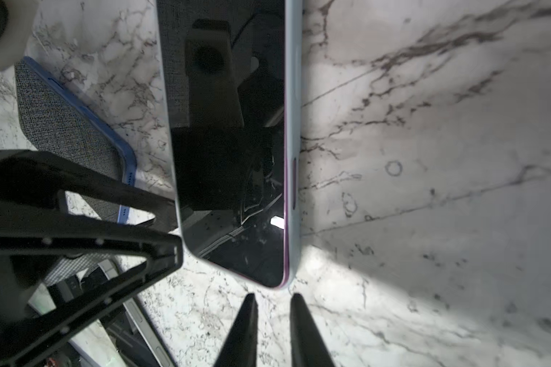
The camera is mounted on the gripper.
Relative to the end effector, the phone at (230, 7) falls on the left.
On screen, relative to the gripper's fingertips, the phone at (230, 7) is higher.
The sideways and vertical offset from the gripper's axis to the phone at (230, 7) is 2 cm left and 10 cm up.
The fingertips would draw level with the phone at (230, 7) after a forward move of 5 cm.
